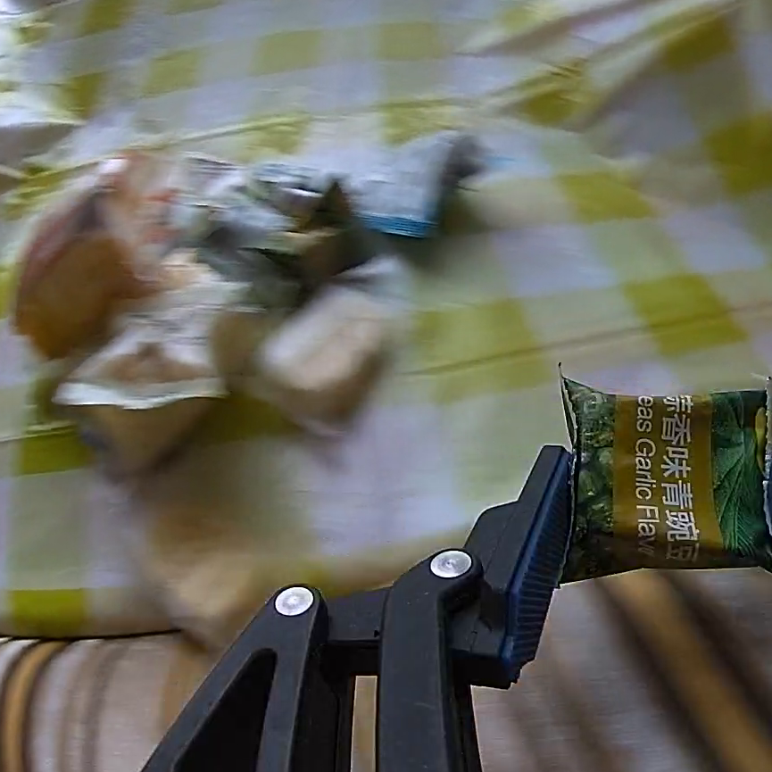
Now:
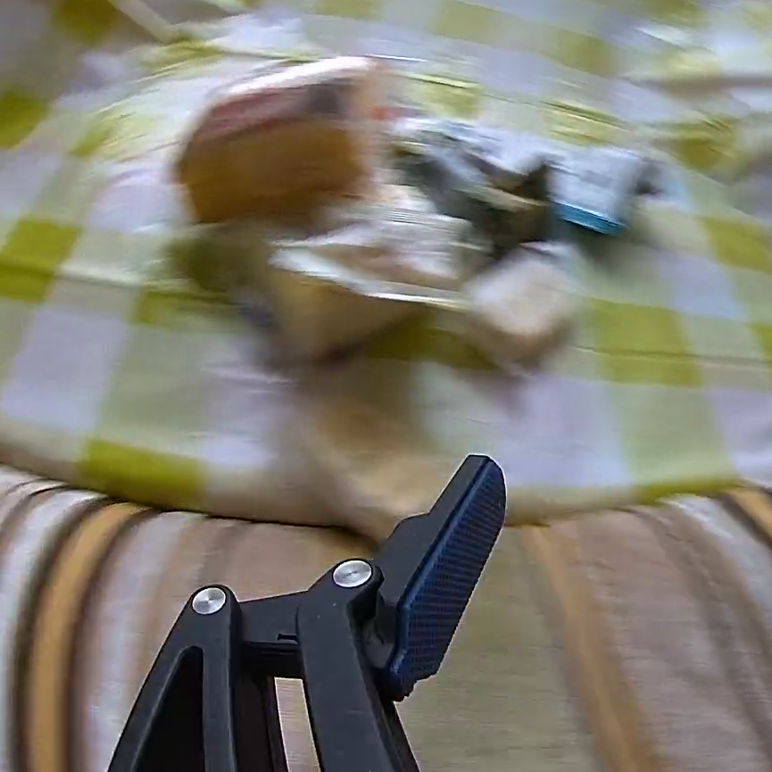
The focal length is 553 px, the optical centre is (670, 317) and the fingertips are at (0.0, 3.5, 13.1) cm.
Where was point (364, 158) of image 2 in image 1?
[138, 256]
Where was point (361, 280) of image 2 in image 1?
[131, 393]
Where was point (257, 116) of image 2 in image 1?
[51, 250]
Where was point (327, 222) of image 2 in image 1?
[111, 334]
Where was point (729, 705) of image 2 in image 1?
out of view
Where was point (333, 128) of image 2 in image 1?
[101, 240]
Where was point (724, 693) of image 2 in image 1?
out of view
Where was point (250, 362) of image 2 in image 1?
[102, 486]
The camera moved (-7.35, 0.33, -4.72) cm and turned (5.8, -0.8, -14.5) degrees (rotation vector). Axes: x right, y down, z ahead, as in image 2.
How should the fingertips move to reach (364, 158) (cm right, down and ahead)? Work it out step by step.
Match in image 1: (138, 256)
Lens distortion: too large to triangulate
Depth by eye ≈ 19.5 cm
Right of the camera ≈ -12.6 cm
Down from the camera ≈ -6.5 cm
Offset = (right, down, depth) − fingertips = (-12.6, -6.5, 19.5) − (0.0, 3.5, 13.1) = (-12.6, -10.0, 6.4) cm
Would closing now pinch that exact spot? no
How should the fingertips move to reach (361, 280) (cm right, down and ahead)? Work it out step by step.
Match in image 1: (131, 393)
Lens distortion: too large to triangulate
Depth by eye ≈ 16.0 cm
Right of the camera ≈ -10.1 cm
Down from the camera ≈ -1.2 cm
Offset = (right, down, depth) − fingertips = (-10.1, -1.2, 16.0) − (0.0, 3.5, 13.1) = (-10.1, -4.7, 2.9) cm
Would closing now pinch that exact spot? no
